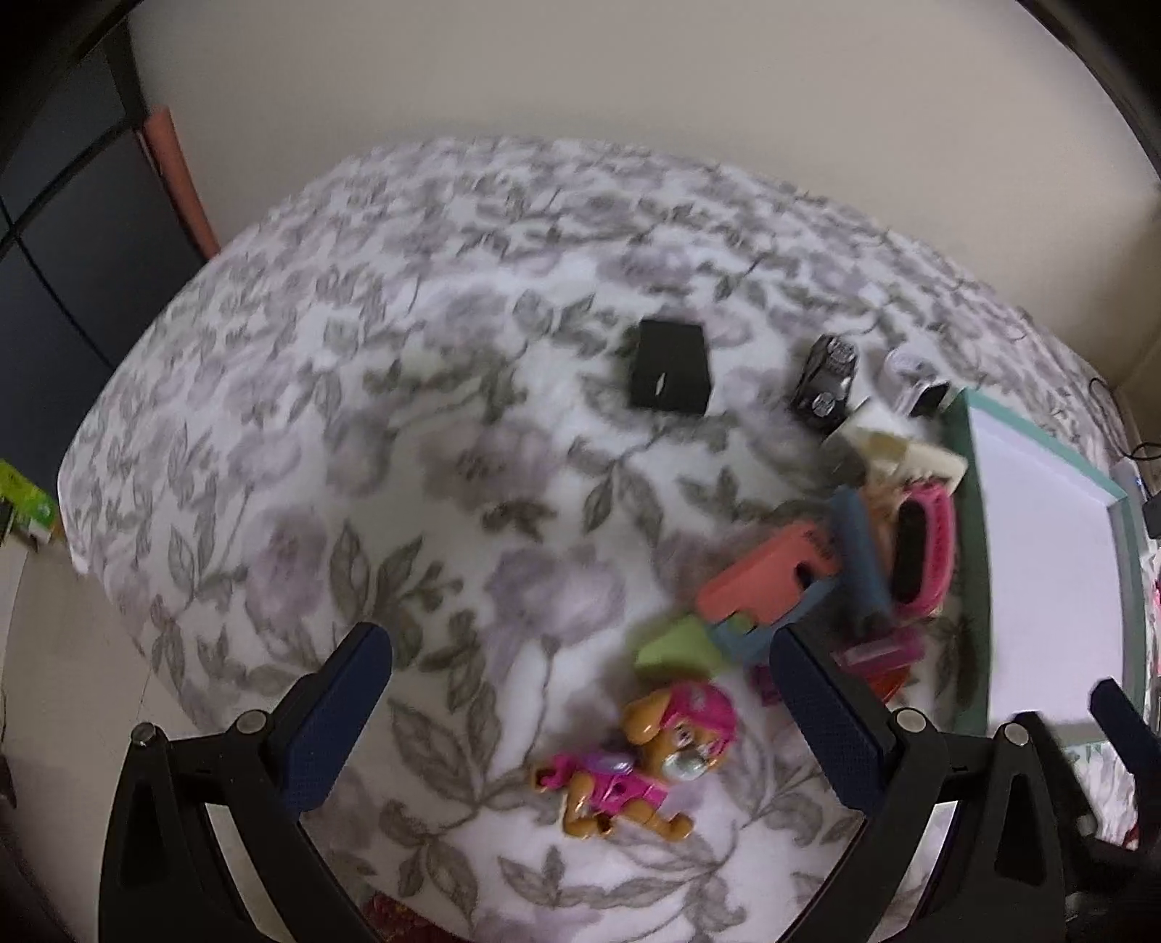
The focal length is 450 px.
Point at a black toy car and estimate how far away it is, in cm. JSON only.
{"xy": [820, 397], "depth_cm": 22.3}
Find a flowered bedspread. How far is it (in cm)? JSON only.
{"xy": [376, 414], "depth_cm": 24.3}
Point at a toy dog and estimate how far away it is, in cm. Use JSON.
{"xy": [683, 728], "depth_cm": 14.1}
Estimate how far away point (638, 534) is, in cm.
20.6
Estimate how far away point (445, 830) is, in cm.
14.7
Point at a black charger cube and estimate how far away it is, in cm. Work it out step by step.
Pixel: (671, 361)
Opposite edges: (633, 361), (709, 371)
Apparent span = sqrt((709 - 633)^2 + (371 - 361)^2) = 77 px
True span ≈ 3.9 cm
Distance from the camera = focal length * true span / apparent span = 450 * 3.9 / 77 = 22.8 cm
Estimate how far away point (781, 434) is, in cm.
23.0
